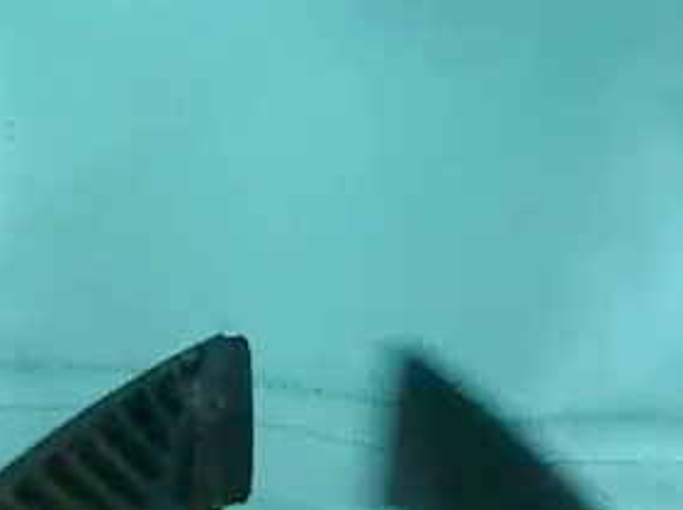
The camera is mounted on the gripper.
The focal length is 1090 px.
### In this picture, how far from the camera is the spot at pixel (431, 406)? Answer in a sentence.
From where the picture was taken, the spot at pixel (431, 406) is about 12.2 cm away.

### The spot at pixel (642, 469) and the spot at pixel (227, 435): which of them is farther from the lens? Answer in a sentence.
Of the two, the spot at pixel (642, 469) and the spot at pixel (227, 435), the farther is the spot at pixel (642, 469).

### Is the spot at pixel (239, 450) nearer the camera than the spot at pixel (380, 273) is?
Yep.

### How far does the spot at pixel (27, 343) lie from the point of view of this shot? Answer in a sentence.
The spot at pixel (27, 343) appears at a camera distance of 18.1 cm.

